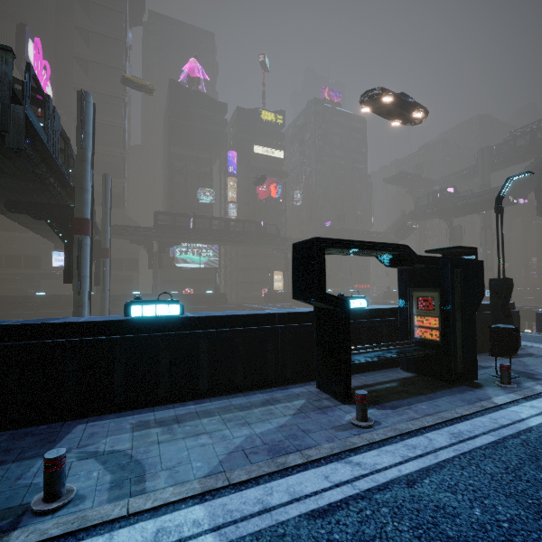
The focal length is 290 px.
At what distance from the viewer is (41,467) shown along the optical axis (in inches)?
169

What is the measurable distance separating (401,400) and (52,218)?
20.8m

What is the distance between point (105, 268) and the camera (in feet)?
99.8

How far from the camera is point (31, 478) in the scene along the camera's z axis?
4040 millimetres

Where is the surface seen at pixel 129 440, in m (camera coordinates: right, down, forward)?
(-2.51, 3.01, 5.06)

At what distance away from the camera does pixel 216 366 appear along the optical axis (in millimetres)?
7158

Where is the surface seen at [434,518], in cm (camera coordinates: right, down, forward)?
(188, 287, 330)

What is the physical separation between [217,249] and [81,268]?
43040 millimetres

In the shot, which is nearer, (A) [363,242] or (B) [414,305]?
(A) [363,242]

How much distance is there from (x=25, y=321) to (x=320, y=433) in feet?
21.6

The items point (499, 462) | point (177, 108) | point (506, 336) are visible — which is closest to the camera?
point (499, 462)

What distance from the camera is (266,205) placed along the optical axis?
64473mm

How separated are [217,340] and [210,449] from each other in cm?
276

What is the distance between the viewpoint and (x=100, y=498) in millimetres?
3647

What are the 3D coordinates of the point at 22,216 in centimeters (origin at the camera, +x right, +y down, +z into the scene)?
(-1819, -398, 2112)

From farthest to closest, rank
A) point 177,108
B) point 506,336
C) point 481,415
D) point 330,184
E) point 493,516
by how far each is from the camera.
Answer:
point 330,184, point 177,108, point 506,336, point 481,415, point 493,516

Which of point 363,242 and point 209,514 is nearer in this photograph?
point 209,514

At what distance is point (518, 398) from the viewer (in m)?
6.85

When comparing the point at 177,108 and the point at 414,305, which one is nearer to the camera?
the point at 414,305

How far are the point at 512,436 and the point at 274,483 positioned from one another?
4443 millimetres

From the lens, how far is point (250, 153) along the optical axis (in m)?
65.3

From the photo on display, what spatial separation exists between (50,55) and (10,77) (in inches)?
2573

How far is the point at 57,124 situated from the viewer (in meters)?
15.6
